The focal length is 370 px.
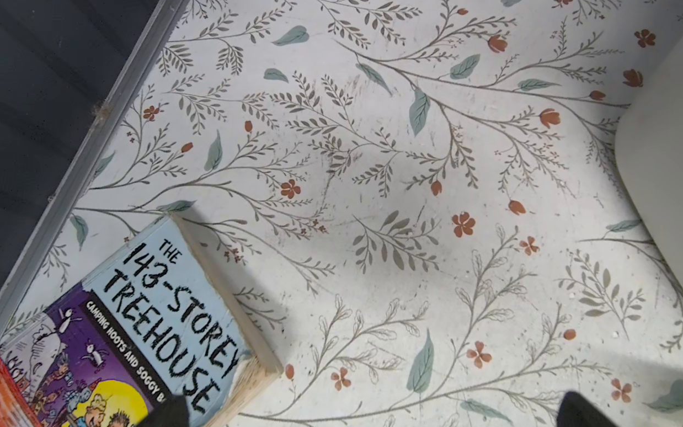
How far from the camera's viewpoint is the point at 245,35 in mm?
331

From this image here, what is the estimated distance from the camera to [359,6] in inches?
12.79

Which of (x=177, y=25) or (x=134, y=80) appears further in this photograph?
(x=134, y=80)

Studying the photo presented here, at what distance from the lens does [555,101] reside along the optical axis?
27.2cm

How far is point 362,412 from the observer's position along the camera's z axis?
22.8cm

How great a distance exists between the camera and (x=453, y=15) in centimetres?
30.8

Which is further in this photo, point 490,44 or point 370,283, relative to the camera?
point 490,44

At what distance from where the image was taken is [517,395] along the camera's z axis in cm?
21.8

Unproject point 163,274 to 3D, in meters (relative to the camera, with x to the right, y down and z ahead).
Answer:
(-0.112, 0.036, 0.248)

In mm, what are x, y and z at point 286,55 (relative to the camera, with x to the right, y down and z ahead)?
(-46, -126, 319)

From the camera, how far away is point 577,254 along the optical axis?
236 mm

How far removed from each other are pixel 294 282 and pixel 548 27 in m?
0.28

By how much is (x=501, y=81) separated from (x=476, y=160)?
0.07 m

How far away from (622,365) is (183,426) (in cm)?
24.2

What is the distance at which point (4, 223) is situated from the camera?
1.087 feet

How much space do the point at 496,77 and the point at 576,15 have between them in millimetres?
91

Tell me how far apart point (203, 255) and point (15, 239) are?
0.20 meters

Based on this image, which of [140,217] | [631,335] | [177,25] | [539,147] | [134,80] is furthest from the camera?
[134,80]

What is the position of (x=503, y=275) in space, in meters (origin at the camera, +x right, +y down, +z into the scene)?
(0.108, 0.038, 0.239)

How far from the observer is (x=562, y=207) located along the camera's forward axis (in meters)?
0.25

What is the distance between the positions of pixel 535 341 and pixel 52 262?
0.34m

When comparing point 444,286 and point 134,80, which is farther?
point 134,80

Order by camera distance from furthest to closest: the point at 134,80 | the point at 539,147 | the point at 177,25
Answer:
the point at 134,80 > the point at 177,25 > the point at 539,147
